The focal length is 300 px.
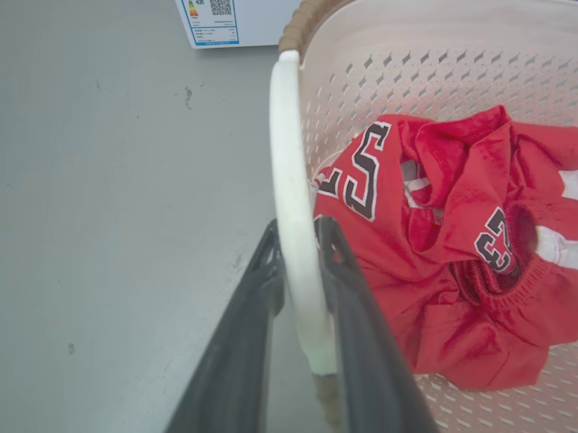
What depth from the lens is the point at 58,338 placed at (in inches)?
17.04

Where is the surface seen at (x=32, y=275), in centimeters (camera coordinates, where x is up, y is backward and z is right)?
(-8.7, -45.3, -38.0)

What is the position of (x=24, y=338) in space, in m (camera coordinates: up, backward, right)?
(-0.175, -0.434, -0.378)

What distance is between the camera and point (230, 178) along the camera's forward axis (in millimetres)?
478

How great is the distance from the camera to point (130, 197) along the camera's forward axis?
47.5 centimetres

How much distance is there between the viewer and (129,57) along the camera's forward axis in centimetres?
52.8

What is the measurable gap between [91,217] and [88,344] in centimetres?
18.6

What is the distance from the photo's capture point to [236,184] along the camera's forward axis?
1.558 feet

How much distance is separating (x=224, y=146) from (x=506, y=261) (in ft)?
1.372

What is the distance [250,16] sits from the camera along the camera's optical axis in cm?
41.3

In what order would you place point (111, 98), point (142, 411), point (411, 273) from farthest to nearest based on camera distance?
point (111, 98)
point (142, 411)
point (411, 273)

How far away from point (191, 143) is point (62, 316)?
0.317 m

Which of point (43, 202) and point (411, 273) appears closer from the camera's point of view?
point (411, 273)

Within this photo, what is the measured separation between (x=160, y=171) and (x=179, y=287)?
0.187 m

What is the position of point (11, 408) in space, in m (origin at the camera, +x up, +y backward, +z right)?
(-0.266, -0.413, -0.384)

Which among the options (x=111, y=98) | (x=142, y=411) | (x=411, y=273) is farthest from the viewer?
(x=111, y=98)

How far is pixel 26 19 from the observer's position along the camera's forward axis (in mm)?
549

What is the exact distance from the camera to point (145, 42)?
0.534 meters

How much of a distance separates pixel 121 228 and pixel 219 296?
0.608ft

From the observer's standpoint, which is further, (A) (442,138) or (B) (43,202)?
(B) (43,202)

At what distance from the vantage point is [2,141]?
0.499 metres

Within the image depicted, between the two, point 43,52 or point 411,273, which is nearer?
point 411,273

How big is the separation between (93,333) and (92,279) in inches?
3.00
